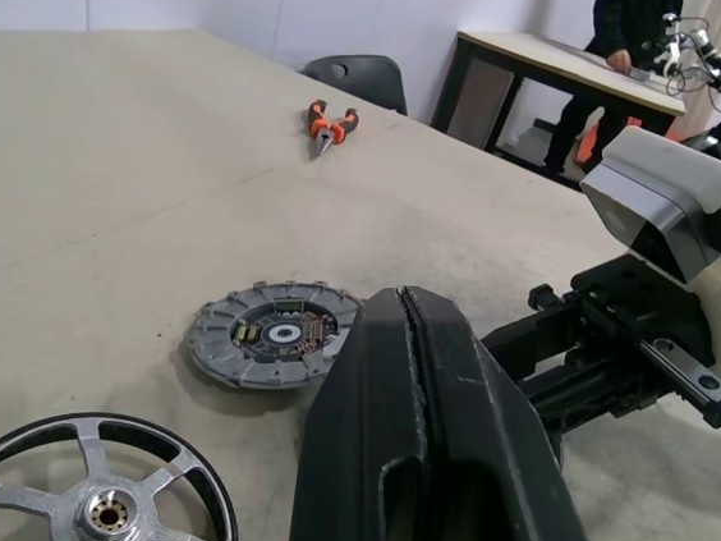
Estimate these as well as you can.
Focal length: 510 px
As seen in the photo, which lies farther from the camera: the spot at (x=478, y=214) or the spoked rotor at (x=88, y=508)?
the spot at (x=478, y=214)
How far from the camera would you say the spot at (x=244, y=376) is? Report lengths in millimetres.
196mm
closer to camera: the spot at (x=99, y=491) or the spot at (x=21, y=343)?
the spot at (x=99, y=491)
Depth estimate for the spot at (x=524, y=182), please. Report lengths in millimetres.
528mm
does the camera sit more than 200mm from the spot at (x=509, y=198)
yes
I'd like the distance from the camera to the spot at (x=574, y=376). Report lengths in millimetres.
186mm
